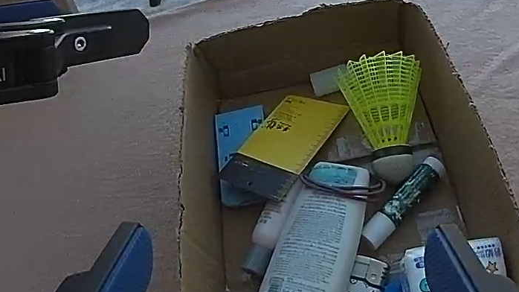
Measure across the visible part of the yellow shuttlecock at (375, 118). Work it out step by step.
Real size ≈ 7.4 cm
Edge pixels: (371, 168), (381, 52)
Apparent size = √((381 − 371)² + (168 − 52)²) = 116 px
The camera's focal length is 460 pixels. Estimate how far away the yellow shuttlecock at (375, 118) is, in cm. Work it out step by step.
Depth = focal length × real size / apparent size = 460 × 7.4 / 116 = 29.3 cm
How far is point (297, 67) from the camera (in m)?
0.356
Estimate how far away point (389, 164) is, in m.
0.282
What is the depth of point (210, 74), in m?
0.348
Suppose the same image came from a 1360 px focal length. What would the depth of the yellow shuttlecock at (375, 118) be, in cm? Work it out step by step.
Depth = focal length × real size / apparent size = 1360 × 7.4 / 116 = 86.8 cm
